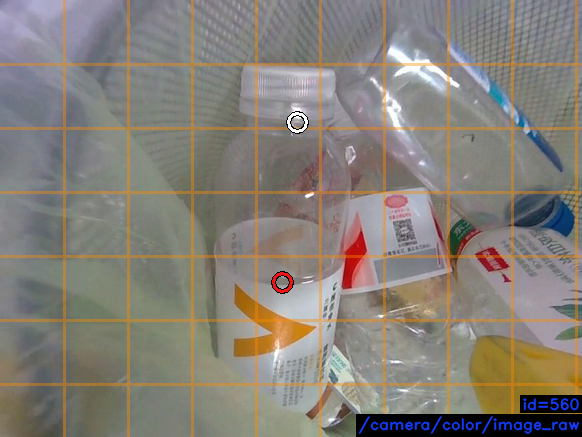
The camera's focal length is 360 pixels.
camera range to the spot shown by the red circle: 16.0 cm
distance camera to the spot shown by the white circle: 14.7 cm
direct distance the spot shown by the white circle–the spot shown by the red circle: 7.0 cm
